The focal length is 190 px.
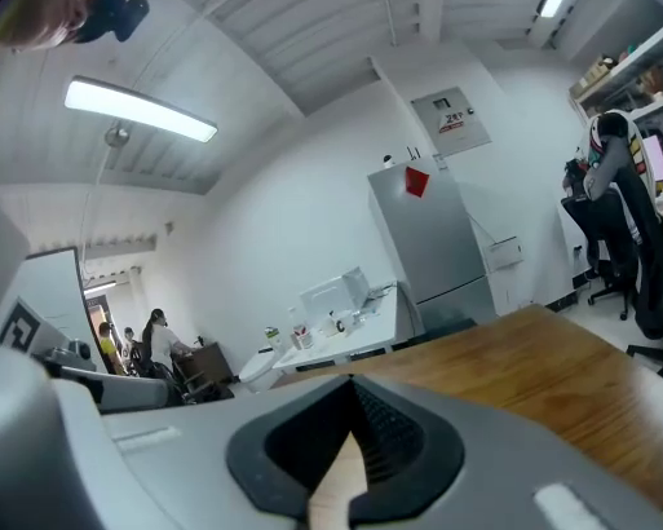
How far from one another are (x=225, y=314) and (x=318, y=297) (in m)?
2.110

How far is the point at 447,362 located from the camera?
0.409 meters

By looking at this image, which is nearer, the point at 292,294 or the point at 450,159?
the point at 450,159

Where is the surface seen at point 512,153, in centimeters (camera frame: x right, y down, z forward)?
(145.6, -97.6, 112.4)

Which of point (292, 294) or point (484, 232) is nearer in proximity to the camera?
point (484, 232)

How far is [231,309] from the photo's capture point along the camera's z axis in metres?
2.499

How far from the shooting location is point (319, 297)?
1.090 meters

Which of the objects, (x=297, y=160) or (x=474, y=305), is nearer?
(x=474, y=305)

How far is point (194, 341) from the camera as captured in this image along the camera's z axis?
295.9cm

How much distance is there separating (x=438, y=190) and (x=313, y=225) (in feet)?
3.958

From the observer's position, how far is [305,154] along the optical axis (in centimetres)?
190.5

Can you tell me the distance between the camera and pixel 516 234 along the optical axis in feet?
3.850

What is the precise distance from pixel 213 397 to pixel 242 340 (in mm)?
1285

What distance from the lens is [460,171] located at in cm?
130.1

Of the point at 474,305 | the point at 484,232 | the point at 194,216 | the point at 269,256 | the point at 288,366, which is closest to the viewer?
the point at 288,366

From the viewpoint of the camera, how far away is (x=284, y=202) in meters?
2.035

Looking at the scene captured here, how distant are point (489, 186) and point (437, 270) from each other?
921 millimetres

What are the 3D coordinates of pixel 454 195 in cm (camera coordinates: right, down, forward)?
(74.2, -44.1, 104.4)

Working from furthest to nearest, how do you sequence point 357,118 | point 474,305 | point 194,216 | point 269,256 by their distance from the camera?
point 194,216
point 269,256
point 357,118
point 474,305

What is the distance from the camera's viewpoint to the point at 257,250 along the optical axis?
2.223 meters

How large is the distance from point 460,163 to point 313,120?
1.505m

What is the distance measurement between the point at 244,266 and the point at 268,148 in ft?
4.631

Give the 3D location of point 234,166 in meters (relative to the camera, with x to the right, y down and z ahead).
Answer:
(-1.225, -1.248, 2.253)
